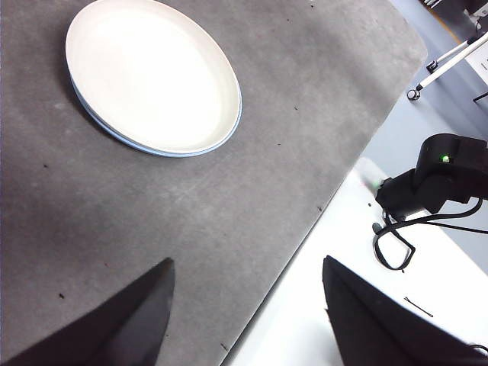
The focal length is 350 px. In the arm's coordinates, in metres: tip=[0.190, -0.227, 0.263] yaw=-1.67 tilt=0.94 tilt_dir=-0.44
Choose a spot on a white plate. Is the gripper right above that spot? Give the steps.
White plate: at (153, 78)
Going straight down, the gripper lands at: (139, 335)
Gap right in the picture ≈ -0.030 m, after correcting for the viewing angle (in raw pixels, the point is right of the landing spot)
Gap up in the picture ≈ 0.286 m
Picture right, in the arm's axes = (cos(yaw), sin(yaw)) = (cos(-1.67), sin(-1.67)) = (-0.099, -0.995)
Picture up, in the arm's axes = (-sin(yaw), cos(yaw)) = (0.995, -0.099)
Move = gap right × picture right + gap up × picture up = -0.030 × (-0.099, -0.995) + 0.286 × (0.995, -0.099) = (0.288, 0.002) m
Target = tip + move = (0.190, -0.227) + (0.288, 0.002) = (0.478, -0.225) m
Length of the move = √(0.288² + 0.002²) = 0.288 m
Lined up (within 0.02 m)? 0.288 ≥ 0.02, so no
